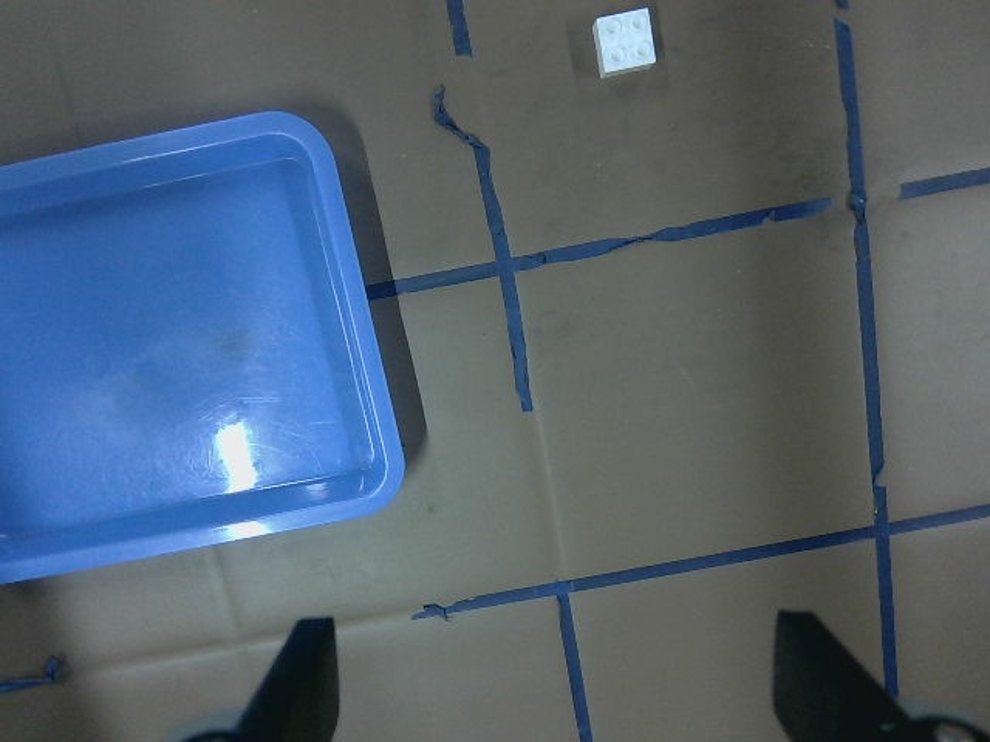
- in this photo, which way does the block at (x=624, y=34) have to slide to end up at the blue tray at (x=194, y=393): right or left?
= left
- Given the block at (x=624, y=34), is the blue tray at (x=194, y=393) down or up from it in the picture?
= down
